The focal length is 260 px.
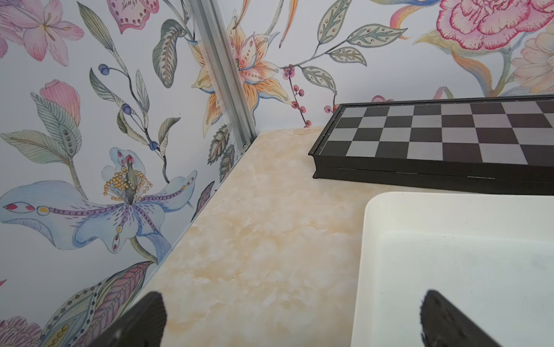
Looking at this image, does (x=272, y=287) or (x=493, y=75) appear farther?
(x=493, y=75)

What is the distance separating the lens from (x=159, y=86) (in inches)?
15.16

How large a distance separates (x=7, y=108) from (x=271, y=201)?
266 millimetres

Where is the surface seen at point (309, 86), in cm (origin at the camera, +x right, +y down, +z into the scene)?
(6.4, -15.5, 48.4)

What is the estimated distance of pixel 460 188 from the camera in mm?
275

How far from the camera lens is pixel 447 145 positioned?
0.284 m

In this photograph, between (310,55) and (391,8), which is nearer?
(391,8)

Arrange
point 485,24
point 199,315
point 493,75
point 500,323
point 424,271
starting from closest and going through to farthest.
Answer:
point 500,323 → point 424,271 → point 199,315 → point 485,24 → point 493,75

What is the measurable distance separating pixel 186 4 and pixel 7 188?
1.114ft

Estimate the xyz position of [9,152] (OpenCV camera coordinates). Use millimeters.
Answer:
(-231, -18, 243)

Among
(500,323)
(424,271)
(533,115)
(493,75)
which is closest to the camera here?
(500,323)

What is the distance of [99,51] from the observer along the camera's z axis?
0.308 meters

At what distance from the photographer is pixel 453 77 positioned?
397 mm

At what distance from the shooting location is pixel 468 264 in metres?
0.212

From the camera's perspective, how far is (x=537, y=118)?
0.923ft

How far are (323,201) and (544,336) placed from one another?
208mm

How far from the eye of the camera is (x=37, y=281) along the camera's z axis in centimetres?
26.4

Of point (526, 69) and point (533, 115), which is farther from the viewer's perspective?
point (526, 69)

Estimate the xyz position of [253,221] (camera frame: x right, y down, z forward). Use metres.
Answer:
(-0.028, 0.054, 0.330)

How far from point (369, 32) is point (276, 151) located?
23.7 centimetres

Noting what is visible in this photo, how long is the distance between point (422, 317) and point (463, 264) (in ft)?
0.515

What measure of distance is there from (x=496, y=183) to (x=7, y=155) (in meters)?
0.458

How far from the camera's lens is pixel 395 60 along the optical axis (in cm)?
41.2
